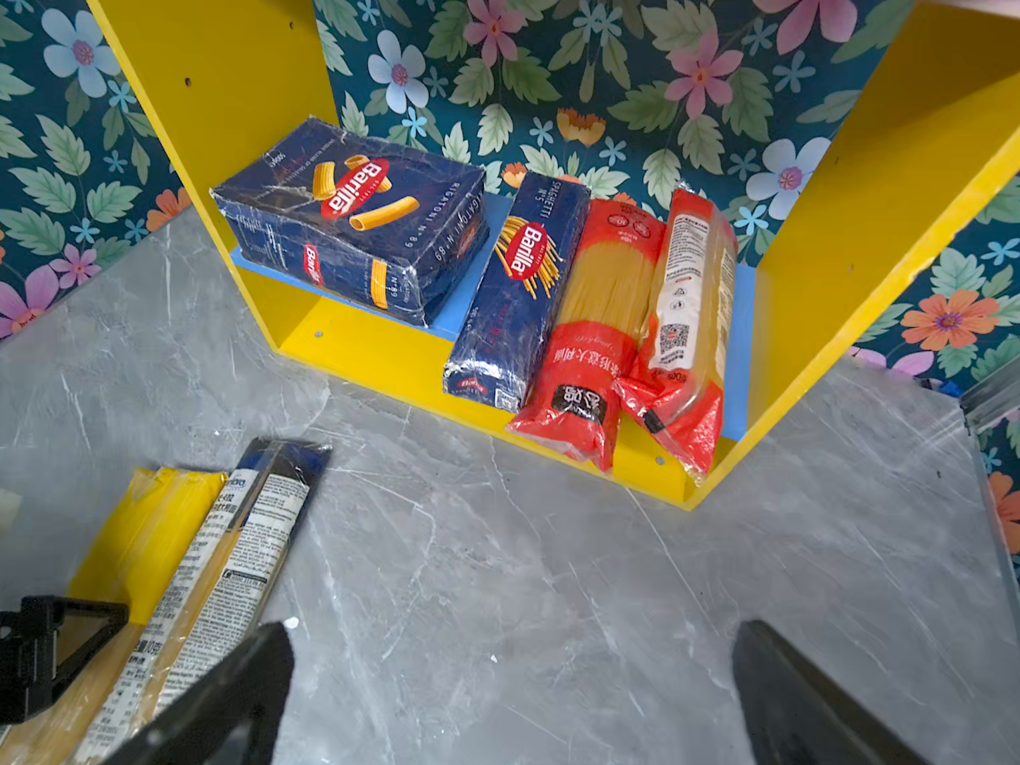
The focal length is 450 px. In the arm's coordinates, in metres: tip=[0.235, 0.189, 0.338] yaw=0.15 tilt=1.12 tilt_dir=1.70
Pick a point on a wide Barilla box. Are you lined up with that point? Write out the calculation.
Wide Barilla box: pixel (354, 212)
Spot straight below the gripper: (494, 723)
Gap right in the picture ≈ -0.123 m
Gap up in the picture ≈ 0.320 m
Picture right, in the arm's axes = (cos(yaw), sin(yaw)) = (cos(0.15), sin(0.15)) = (0.989, 0.149)
Picture up, in the arm's axes = (-sin(yaw), cos(yaw)) = (-0.149, 0.989)
Move = gap right * picture right + gap up * picture up = -0.123 * (0.989, 0.149) + 0.320 * (-0.149, 0.989) = (-0.169, 0.298) m
New position = tip + move = (0.235, 0.189) + (-0.169, 0.298) = (0.066, 0.487) m
Length of the move = sqrt((-0.169)^2 + 0.298^2) = 0.343 m
Lined up (within 0.02 m)? 0.343 >= 0.02, so no
